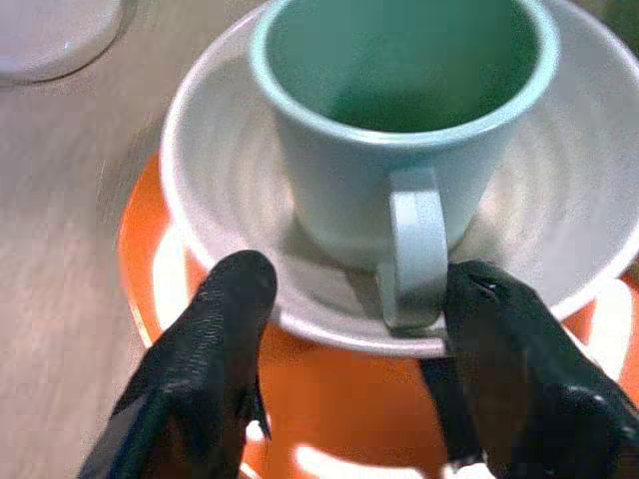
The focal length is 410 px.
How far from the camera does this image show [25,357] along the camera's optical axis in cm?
20.0

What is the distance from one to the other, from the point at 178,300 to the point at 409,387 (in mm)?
103

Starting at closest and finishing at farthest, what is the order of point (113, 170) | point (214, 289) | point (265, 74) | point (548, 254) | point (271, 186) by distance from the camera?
point (214, 289) < point (265, 74) < point (548, 254) < point (271, 186) < point (113, 170)

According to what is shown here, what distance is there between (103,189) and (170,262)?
0.089 meters

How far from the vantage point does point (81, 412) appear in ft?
0.608

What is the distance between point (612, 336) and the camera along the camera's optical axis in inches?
6.10

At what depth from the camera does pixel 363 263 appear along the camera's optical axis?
0.497 feet

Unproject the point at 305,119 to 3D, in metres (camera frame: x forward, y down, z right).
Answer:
(0.100, -0.030, -0.005)

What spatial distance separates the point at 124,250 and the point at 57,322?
0.061m

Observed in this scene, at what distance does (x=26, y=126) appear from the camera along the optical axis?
10.39 inches

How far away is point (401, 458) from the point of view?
0.490 feet

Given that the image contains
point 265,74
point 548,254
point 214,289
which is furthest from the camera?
point 548,254

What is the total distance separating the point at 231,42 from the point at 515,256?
0.134 metres

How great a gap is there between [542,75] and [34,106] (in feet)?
1.003

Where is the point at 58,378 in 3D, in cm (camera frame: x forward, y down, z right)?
(19.3, 6.7, -12.8)

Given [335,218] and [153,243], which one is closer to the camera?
[335,218]

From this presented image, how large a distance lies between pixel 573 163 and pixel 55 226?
256mm

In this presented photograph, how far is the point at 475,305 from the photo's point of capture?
0.082 m

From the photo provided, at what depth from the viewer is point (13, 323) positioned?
0.207 m

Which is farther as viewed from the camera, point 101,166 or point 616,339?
point 101,166

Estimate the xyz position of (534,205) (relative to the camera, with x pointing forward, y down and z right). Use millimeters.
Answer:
(151, -13, 79)

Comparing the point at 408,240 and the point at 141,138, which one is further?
the point at 141,138

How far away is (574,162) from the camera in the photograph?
14.2 cm
